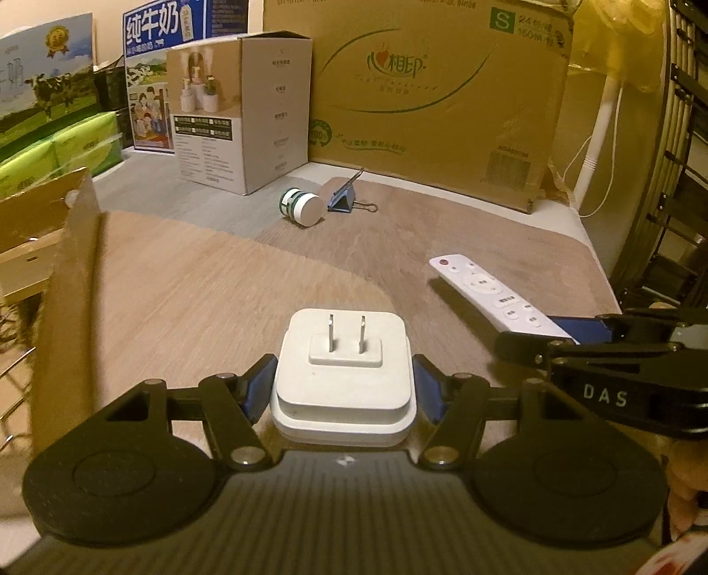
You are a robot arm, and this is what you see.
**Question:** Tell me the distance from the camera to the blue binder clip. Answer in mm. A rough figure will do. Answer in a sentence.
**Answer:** The blue binder clip sits 331 mm from the camera.

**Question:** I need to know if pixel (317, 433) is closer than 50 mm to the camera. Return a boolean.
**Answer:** false

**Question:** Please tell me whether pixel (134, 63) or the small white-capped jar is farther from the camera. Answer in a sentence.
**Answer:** Between pixel (134, 63) and the small white-capped jar, the object deeper in the scene is pixel (134, 63).

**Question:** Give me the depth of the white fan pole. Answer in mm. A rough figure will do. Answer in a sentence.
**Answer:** In camera coordinates, the white fan pole has a depth of 589 mm.

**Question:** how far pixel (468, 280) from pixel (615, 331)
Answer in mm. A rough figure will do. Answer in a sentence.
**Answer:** Measured point to point, pixel (468, 280) and pixel (615, 331) are 112 mm apart.

